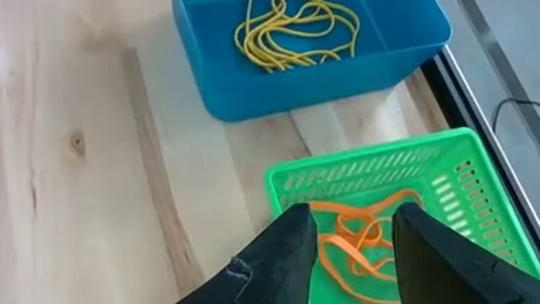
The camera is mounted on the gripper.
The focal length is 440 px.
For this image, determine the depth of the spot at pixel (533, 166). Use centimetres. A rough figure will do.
142
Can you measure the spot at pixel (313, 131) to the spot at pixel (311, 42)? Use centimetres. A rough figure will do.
8
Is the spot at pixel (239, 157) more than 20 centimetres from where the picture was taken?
Yes
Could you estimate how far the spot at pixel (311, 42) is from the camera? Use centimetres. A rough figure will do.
36
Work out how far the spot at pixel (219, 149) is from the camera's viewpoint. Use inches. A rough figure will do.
12
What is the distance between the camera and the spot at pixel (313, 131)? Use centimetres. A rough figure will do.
33
